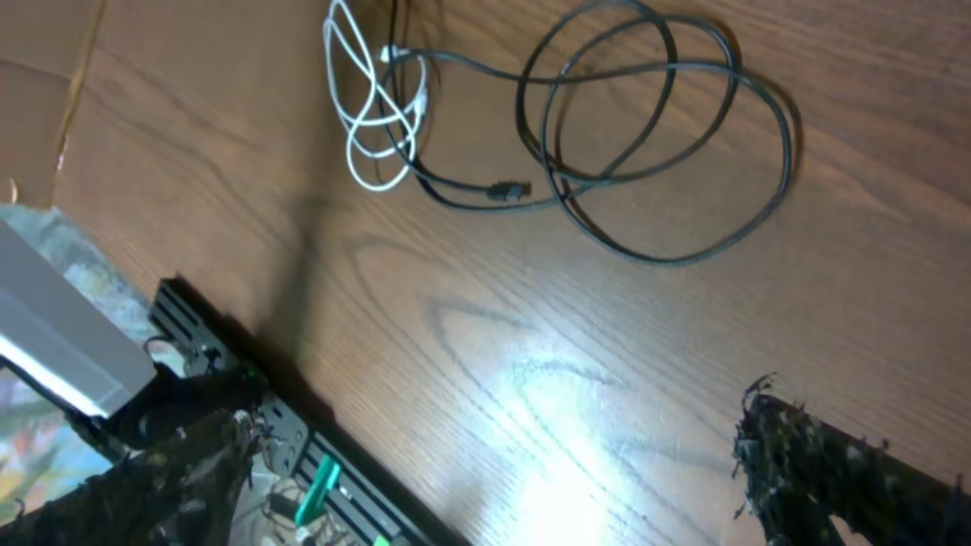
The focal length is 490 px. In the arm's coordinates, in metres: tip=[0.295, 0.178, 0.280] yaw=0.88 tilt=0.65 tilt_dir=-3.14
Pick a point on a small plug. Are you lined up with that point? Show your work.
Small plug: pixel (504, 190)
Going straight down, the gripper lands at: (659, 340)
Offset right in the image ≈ -0.119 m
Offset up in the image ≈ 0.119 m
Image right, in the arm's axes = (cos(yaw), sin(yaw)) = (cos(0.88), sin(0.88)) = (0.637, 0.771)
Image up, in the arm's axes = (-sin(yaw), cos(yaw)) = (-0.771, 0.637)
Move = offset right × image right + offset up × image up = -0.119 × (0.637, 0.771) + 0.119 × (-0.771, 0.637) = (-0.168, -0.016) m
Target = tip + move = (0.295, 0.178) + (-0.168, -0.016) = (0.127, 0.162) m
Length of the move = √((-0.168)² + (-0.016)²) = 0.169 m
Lined up (within 0.02 m)? 0.169 ≥ 0.02, so no
